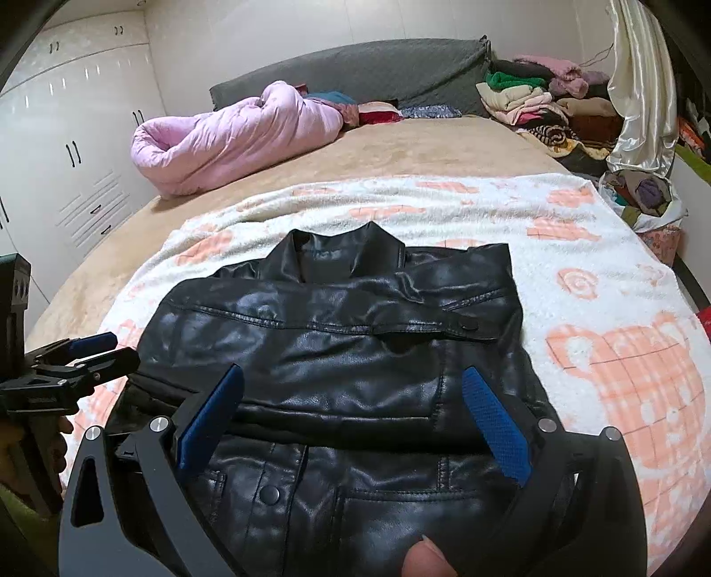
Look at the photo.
- depth at the spot at pixel 435,511 (inches): 5.1
- depth at the spot at pixel 313,457 (inches): 7.1
- depth at the spot at pixel 294,448 (inches): 7.3
